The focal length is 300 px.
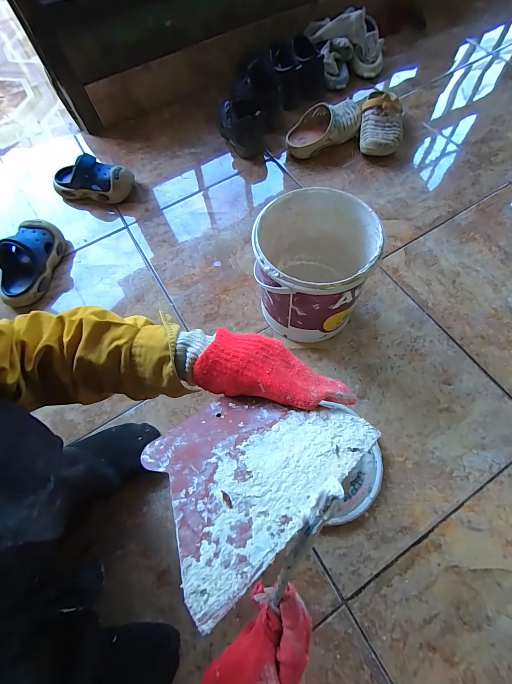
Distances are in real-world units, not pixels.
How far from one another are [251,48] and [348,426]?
3.603ft

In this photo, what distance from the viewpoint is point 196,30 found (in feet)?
2.501

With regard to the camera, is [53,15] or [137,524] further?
[53,15]

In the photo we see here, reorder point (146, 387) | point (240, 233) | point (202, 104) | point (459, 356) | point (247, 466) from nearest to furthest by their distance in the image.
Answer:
point (247, 466), point (146, 387), point (459, 356), point (240, 233), point (202, 104)

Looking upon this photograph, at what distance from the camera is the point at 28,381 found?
1.010ft

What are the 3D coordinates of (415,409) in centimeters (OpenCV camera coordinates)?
(26.9, 11.3, 49.6)

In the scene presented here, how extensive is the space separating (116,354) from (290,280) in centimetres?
22.5

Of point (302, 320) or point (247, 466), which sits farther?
point (302, 320)

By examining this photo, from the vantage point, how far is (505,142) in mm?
725

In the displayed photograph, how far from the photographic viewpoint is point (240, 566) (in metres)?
0.182

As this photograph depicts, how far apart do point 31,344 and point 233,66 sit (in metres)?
0.995

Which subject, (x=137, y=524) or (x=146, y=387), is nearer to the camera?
(x=146, y=387)

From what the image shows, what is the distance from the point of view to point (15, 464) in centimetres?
17.6

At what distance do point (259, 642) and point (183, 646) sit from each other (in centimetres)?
20.5

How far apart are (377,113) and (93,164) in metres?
0.683

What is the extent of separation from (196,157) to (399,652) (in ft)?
3.380

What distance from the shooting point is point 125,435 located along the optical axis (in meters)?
0.488

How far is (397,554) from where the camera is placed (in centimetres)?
42.4

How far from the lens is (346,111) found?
73.1 centimetres

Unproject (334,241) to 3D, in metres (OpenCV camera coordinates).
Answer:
(0.148, -0.188, 0.551)

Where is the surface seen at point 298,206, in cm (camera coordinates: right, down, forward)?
(7.0, -21.7, 47.2)

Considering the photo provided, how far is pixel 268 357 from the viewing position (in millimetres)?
278

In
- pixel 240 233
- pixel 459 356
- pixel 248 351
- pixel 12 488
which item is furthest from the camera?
pixel 240 233
